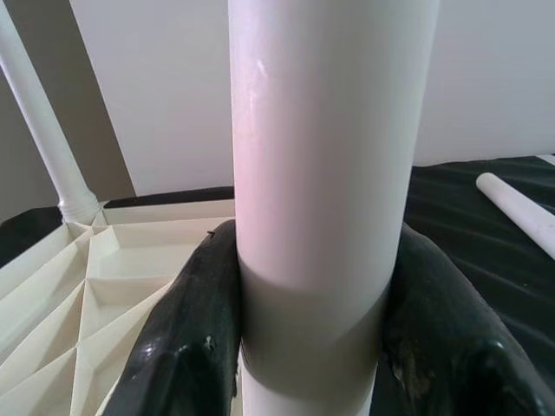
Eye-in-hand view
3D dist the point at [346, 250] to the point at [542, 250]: 41.4 centimetres
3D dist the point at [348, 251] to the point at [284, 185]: 1.6 centimetres
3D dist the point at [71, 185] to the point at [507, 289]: 51.7 centimetres
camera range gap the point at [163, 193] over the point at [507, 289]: 29.4 centimetres
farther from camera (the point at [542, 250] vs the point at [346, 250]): The point at [542, 250]
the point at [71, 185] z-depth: 45.5 centimetres
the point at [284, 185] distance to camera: 6.1 centimetres
